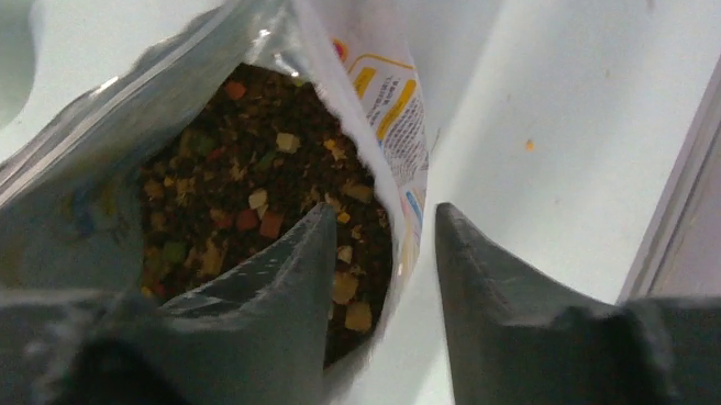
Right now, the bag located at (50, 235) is 0.148 meters from the gripper tips.
